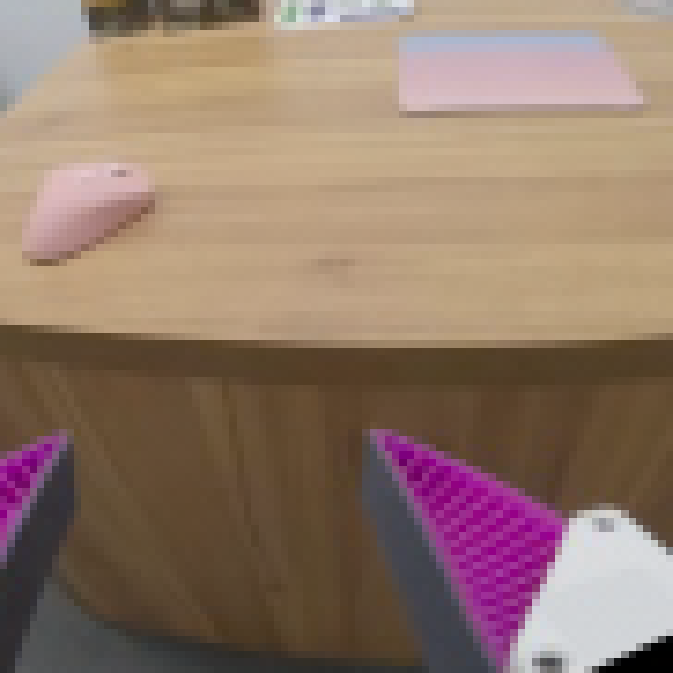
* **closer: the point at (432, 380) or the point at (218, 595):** the point at (432, 380)
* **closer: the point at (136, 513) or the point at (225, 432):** the point at (225, 432)
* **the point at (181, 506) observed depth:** 597 mm
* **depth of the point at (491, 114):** 586 mm
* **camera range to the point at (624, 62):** 646 mm
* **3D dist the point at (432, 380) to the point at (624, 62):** 483 mm
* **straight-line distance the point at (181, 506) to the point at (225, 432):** 152 mm
